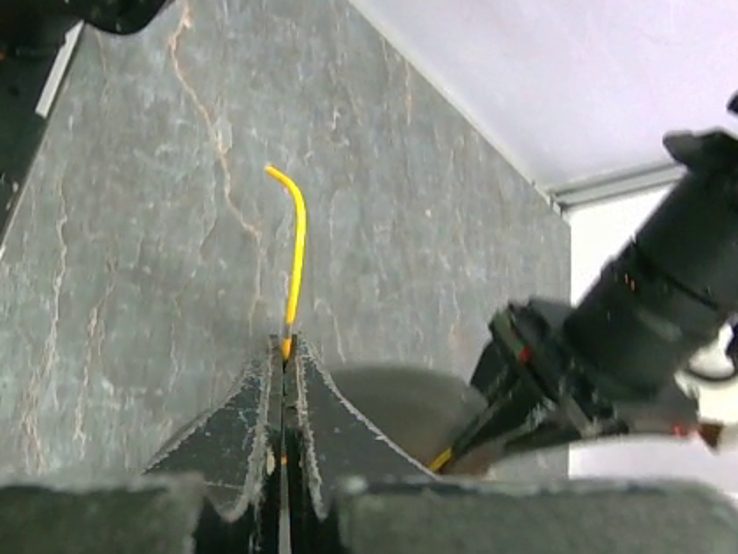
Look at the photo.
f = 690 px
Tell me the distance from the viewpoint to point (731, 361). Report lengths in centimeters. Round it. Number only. 36
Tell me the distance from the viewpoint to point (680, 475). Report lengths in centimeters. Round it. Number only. 80
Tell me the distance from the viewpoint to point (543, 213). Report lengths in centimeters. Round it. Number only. 92
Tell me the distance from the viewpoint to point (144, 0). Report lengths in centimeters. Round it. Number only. 30
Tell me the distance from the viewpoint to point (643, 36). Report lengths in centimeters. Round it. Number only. 76
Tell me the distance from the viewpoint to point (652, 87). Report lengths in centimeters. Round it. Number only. 82
